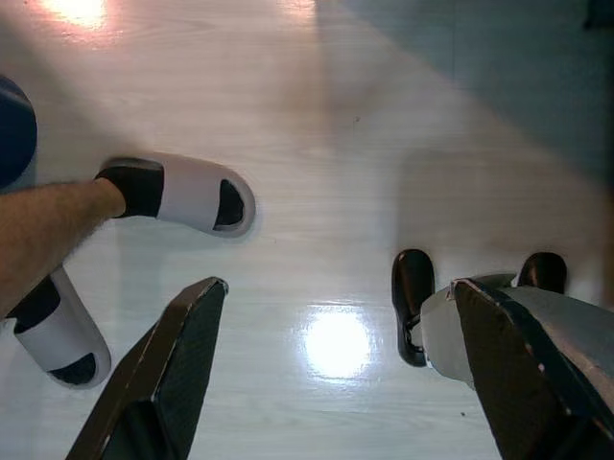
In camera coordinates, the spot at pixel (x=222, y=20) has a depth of 64cm.
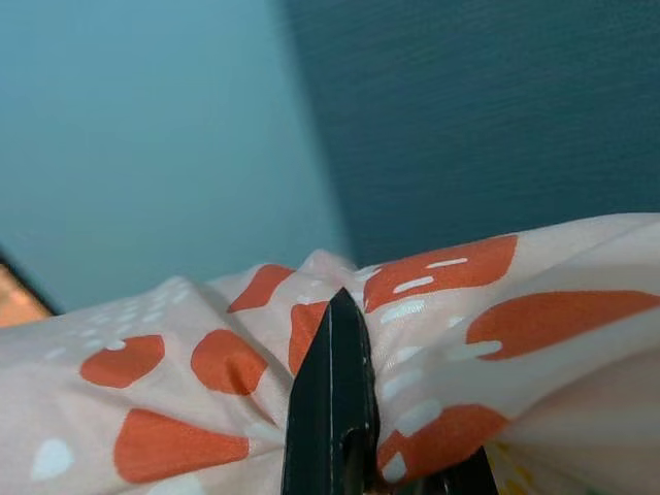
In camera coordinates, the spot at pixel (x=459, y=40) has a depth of 21cm.
